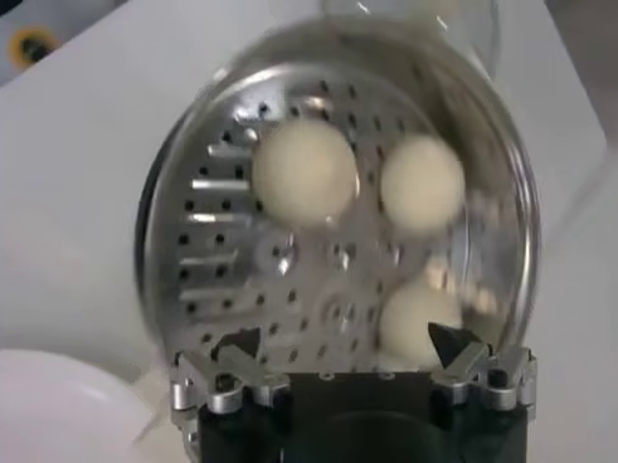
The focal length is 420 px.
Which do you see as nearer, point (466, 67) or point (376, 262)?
point (466, 67)

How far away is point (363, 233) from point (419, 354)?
0.105m

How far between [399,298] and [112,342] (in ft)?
0.895

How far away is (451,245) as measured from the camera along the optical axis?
378mm

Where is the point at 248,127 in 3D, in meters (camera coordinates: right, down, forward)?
(-0.043, -0.074, 0.300)

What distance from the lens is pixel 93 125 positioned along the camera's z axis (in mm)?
393

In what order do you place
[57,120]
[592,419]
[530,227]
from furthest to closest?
1. [592,419]
2. [57,120]
3. [530,227]

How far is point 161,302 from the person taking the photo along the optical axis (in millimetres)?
268

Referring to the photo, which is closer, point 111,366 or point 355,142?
point 355,142

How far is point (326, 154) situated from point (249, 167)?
0.194 ft

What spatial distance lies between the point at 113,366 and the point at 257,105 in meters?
0.283

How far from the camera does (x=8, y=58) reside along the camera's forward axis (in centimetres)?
77.2

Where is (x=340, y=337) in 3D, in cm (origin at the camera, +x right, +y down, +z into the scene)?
(2.5, 8.5, 33.0)

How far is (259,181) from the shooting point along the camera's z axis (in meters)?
0.286

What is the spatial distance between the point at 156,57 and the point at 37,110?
0.118 m

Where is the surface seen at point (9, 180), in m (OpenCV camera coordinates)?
(-0.257, -0.044, 0.365)

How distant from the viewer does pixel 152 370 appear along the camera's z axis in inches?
16.27

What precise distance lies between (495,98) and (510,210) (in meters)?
0.095

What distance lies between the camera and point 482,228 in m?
0.366

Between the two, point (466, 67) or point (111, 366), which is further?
point (111, 366)

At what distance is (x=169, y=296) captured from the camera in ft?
0.909

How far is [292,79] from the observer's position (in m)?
0.310

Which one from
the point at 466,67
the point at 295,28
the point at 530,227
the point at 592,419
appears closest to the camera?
the point at 295,28
